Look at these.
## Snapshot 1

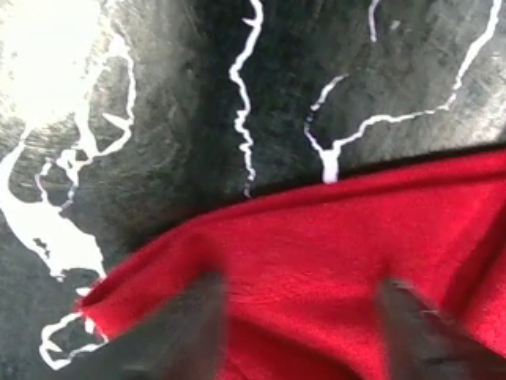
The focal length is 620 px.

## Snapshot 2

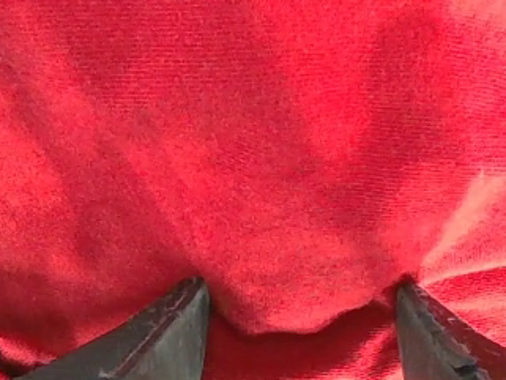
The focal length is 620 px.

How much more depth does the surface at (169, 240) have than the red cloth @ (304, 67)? 0.022 metres
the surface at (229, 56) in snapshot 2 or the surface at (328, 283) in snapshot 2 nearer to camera The surface at (229, 56) in snapshot 2
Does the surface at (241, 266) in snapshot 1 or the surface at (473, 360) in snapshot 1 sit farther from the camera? The surface at (241, 266) in snapshot 1
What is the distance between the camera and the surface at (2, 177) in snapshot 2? 0.121 metres
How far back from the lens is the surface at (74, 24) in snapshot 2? 0.105 metres
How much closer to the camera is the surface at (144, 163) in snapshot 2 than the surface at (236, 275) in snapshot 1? 0.024 metres
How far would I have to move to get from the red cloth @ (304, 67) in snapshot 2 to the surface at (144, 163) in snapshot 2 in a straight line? 0.036 metres
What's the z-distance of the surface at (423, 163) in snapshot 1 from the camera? 0.134 metres
